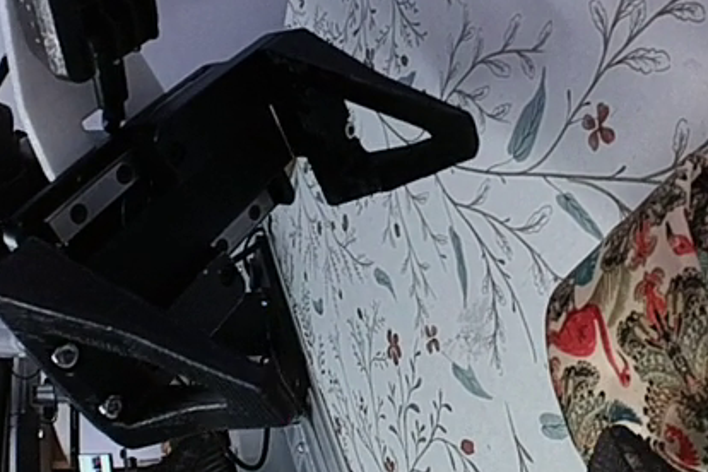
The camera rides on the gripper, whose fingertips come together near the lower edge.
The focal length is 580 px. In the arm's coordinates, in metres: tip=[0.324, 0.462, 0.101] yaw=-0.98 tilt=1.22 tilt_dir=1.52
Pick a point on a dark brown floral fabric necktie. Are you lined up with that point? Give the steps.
Dark brown floral fabric necktie: at (702, 334)
Where the gripper would land, going straight down: (591, 417)
Offset right in the picture ~ 0.031 m
Offset up in the picture ~ 0.020 m
Picture right, in the arm's axes = (cos(yaw), sin(yaw)) = (cos(-0.98), sin(-0.98)) = (0.557, -0.830)
Picture up, in the arm's axes = (-sin(yaw), cos(yaw)) = (0.830, 0.557)
Move = offset right * picture right + offset up * picture up = 0.031 * (0.557, -0.830) + 0.020 * (0.830, 0.557) = (0.034, -0.015) m
Target = tip + move = (0.324, 0.462) + (0.034, -0.015) = (0.358, 0.447) m
Distance to move = sqrt(0.034**2 + (-0.015)**2) = 0.037 m
Lined up (within 0.02 m)? 0.037 >= 0.02, so no
